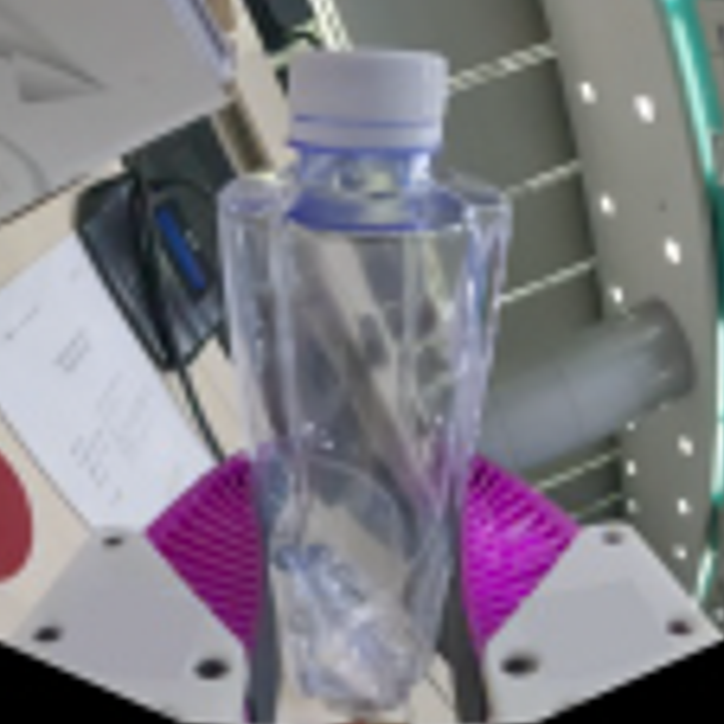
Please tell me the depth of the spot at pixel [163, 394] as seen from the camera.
54 centimeters
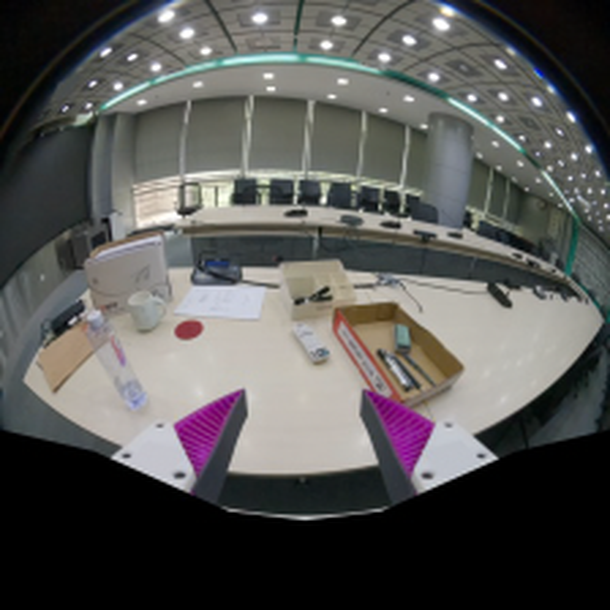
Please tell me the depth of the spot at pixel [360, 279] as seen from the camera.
102 centimeters
